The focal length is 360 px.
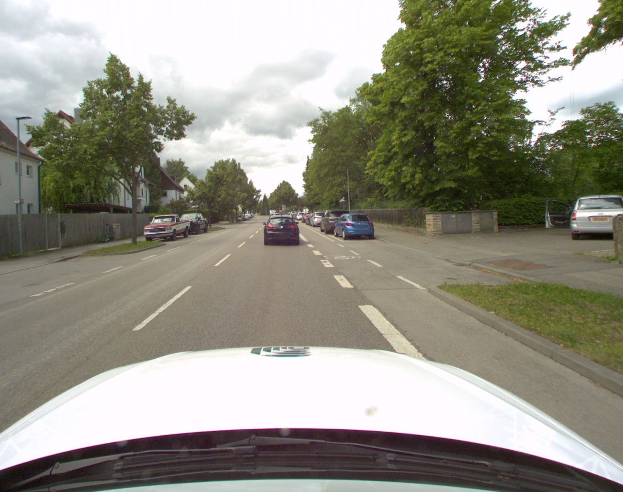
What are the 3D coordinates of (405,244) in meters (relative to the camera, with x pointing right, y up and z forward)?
(4.15, 0.12, 16.80)

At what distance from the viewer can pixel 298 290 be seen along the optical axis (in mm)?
7128

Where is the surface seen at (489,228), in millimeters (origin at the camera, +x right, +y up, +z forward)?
(8851, 951, 19087)

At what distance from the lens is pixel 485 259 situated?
11.0 meters

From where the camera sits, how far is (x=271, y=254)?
13368mm

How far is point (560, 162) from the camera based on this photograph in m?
19.6

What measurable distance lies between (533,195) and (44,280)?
945 inches

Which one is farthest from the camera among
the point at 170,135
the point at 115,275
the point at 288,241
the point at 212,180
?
the point at 212,180

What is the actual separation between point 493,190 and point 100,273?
64.7ft

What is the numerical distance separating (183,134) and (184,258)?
9971mm

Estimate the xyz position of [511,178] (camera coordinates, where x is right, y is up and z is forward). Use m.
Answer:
(10.88, 3.72, 20.75)

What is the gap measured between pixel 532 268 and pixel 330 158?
3484 centimetres

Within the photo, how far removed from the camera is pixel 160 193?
169 ft

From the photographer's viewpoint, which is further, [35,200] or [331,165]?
[331,165]

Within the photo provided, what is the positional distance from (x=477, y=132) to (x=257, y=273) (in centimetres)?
1361

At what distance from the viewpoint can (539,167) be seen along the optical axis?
64.4 feet

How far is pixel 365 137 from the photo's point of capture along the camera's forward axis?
39112 mm

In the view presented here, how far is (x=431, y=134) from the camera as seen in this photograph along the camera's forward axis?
65.5 feet

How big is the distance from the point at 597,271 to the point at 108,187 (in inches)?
1212

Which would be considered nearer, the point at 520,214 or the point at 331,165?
the point at 520,214

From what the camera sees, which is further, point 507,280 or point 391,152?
point 391,152

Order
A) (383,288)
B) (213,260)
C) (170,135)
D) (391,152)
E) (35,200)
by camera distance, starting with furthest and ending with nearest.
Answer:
(35,200), (391,152), (170,135), (213,260), (383,288)

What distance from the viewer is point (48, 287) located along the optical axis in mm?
8189
